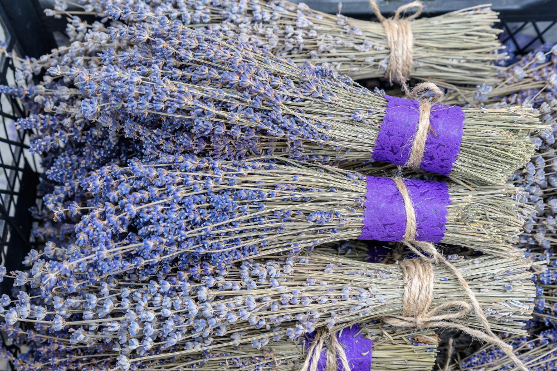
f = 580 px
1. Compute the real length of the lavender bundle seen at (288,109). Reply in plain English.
The real-world length of the lavender bundle seen at (288,109) comes to approximately 30.3 cm.
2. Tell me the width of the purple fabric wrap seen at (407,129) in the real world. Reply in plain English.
Side to side, the width of the purple fabric wrap seen at (407,129) is about 5.2 cm.
